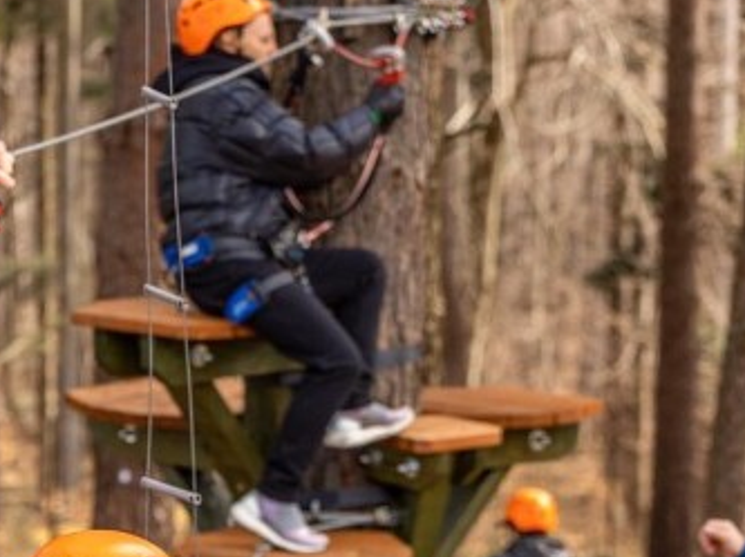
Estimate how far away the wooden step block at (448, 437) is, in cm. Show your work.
Edges: (394, 442), (504, 434)
Real span ≈ 34.7 cm
Span in the image = √((504 − 394)² + (442 − 434)²) = 110 px
Focal length ≈ 4150 px
Depth = focal length × real span ÷ span in the image = 4150 × 34.7 ÷ 110 = 1309.1 cm
